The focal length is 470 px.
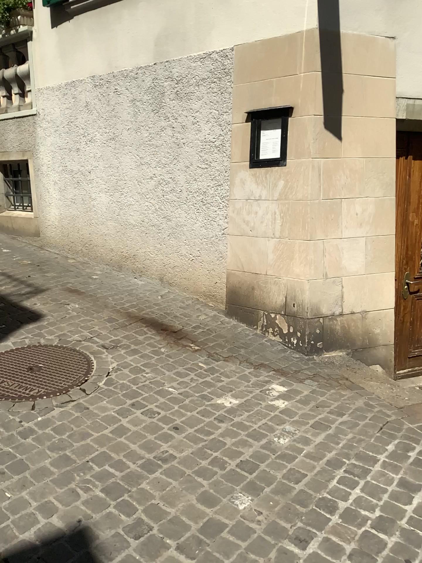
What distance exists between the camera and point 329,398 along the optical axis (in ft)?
9.54

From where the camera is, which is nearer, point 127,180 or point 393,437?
point 393,437

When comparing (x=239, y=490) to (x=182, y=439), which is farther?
(x=182, y=439)

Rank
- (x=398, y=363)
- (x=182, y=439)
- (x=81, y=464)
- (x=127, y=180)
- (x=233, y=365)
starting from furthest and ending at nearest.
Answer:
(x=127, y=180), (x=398, y=363), (x=233, y=365), (x=182, y=439), (x=81, y=464)

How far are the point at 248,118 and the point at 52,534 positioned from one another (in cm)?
311

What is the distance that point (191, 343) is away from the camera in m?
3.58

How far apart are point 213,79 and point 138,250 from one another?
5.95 feet

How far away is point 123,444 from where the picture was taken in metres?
2.30

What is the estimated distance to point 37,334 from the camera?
11.4 ft

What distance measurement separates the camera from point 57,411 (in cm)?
256

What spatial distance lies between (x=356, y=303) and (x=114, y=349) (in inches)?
75.7

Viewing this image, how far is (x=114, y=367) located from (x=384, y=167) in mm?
2558

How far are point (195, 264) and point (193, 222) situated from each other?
39 centimetres

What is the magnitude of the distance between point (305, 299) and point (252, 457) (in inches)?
65.5

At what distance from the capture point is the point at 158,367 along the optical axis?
10.3ft

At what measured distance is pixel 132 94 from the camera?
4.54m

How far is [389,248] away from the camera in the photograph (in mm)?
3828

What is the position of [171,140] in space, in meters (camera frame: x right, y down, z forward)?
(-0.37, -1.28, 4.32)

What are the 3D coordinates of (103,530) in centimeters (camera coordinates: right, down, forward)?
(-41, 95, 178)

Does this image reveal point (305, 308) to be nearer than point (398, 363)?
Yes

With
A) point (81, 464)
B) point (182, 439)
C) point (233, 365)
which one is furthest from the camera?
point (233, 365)

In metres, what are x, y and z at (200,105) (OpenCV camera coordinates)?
(-0.10, -1.51, 4.06)

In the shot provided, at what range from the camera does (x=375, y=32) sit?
139 inches
